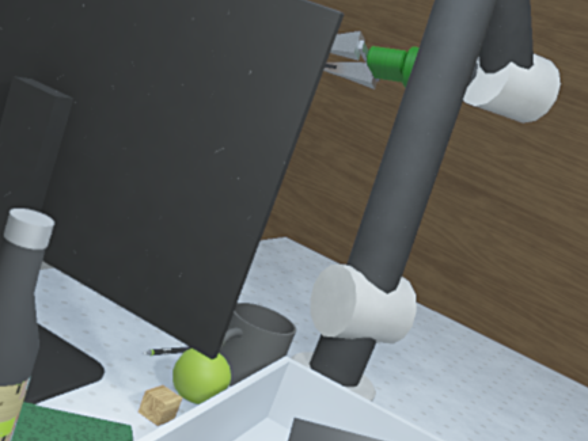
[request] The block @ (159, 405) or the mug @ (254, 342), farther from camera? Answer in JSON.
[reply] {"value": "mug"}
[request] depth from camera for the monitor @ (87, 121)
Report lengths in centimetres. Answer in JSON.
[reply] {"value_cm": 76.3}
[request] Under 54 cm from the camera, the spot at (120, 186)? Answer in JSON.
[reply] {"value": false}
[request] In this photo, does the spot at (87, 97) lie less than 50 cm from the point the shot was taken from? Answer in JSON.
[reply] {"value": false}
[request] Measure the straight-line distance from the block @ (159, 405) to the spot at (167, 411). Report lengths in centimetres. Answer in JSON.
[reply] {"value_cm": 1.2}
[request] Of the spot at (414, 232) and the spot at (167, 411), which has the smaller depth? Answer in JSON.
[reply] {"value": "spot at (167, 411)"}
